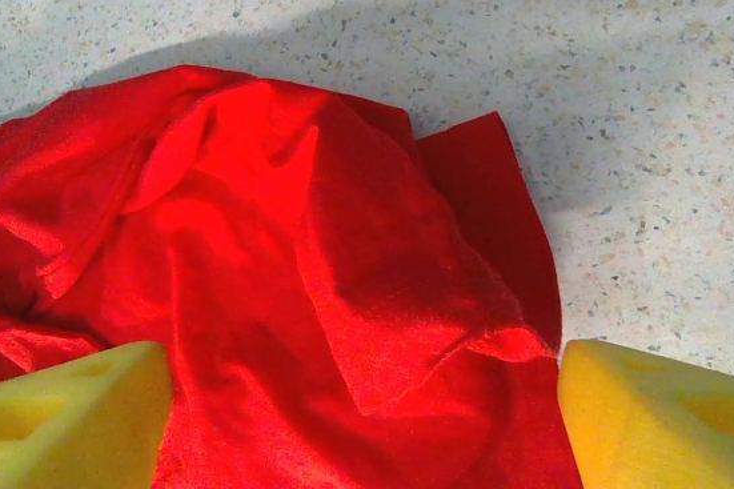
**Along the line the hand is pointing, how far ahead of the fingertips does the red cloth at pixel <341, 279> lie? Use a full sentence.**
Projected onto the approach axis, the distance from the fingertips to the red cloth at pixel <341, 279> comes to 4.0 centimetres.

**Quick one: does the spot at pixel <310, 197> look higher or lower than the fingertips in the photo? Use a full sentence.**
The spot at pixel <310, 197> is higher in the photo.

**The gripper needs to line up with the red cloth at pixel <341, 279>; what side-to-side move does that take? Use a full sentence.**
The sideways correction needed to align the end effector with the red cloth at pixel <341, 279> is 0.5 centimetres left.

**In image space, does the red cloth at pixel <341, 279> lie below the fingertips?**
No.

